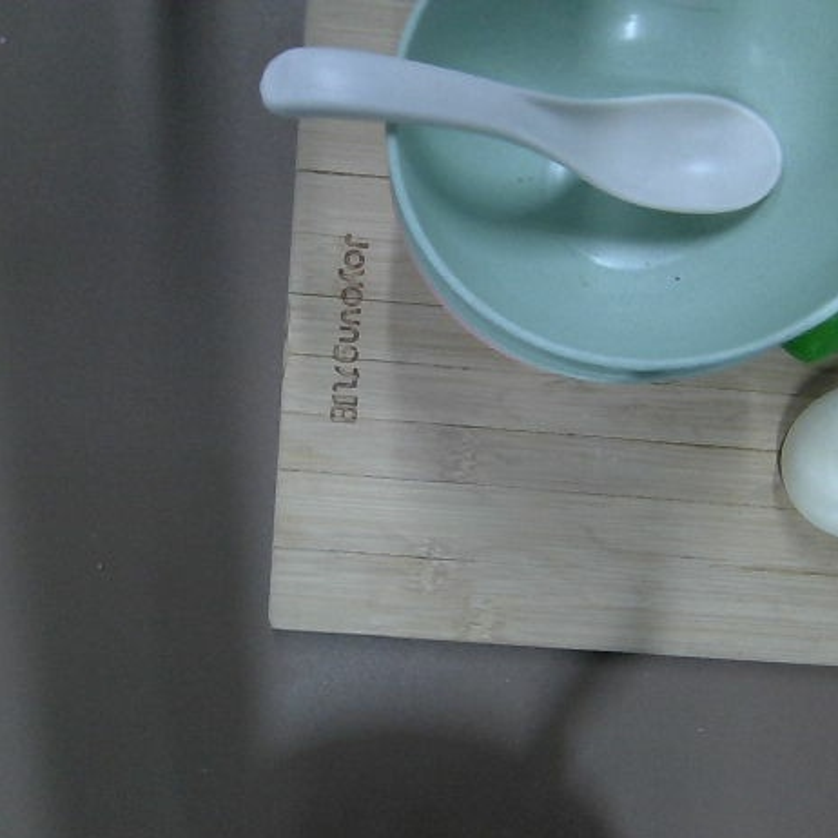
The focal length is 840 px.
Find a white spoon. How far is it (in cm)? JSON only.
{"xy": [672, 153], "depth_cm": 24.6}
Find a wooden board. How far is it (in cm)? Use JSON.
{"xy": [503, 503], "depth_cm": 32.6}
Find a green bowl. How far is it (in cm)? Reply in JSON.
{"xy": [592, 285], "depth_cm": 25.6}
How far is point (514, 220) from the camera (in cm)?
25.7
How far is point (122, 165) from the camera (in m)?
0.318
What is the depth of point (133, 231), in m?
0.321
